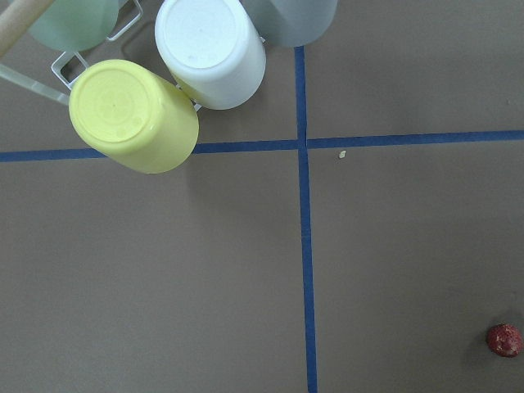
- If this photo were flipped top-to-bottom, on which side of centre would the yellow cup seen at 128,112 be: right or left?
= left
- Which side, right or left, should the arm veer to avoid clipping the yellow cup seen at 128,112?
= right
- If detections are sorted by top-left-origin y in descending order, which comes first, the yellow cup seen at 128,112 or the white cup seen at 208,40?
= the yellow cup
